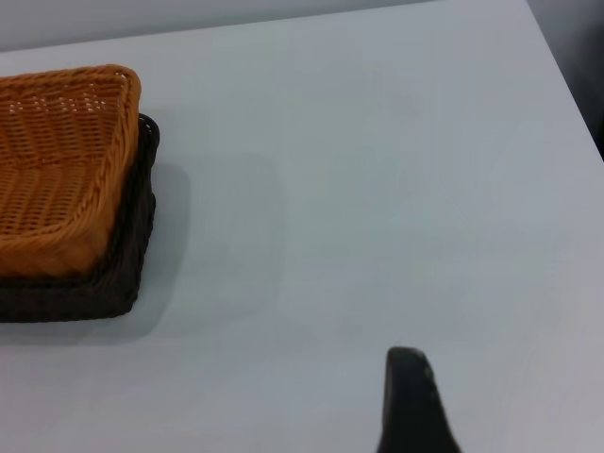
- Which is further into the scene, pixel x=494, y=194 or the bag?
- I don't see any bag in this image.
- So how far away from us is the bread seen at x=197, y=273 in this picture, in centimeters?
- I can't find the bread in this picture.
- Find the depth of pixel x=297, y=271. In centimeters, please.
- 54.3 centimeters
